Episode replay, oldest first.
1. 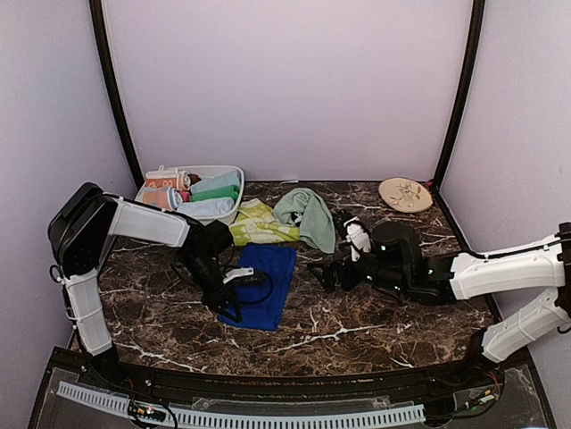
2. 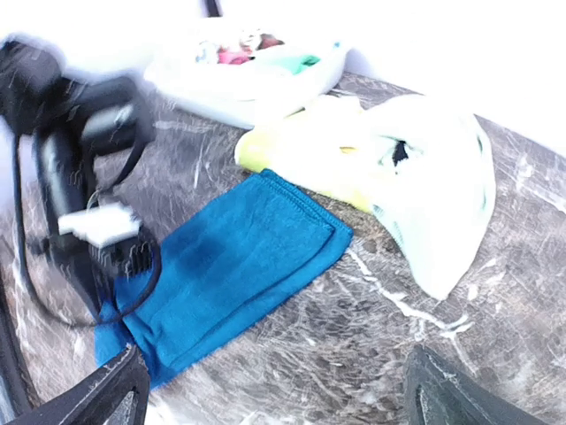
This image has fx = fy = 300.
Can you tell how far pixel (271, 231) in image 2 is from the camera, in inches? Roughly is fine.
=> Roughly 12 inches
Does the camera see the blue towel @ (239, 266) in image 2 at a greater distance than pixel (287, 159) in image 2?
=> No
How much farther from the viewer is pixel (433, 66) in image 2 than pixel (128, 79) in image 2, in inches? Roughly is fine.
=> Roughly 9 inches
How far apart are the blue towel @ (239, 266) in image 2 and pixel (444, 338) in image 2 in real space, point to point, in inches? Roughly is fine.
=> Roughly 8 inches
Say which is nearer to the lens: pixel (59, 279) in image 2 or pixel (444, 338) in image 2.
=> Pixel (444, 338) in image 2
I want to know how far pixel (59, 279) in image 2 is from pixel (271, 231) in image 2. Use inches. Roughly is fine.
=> Roughly 11 inches
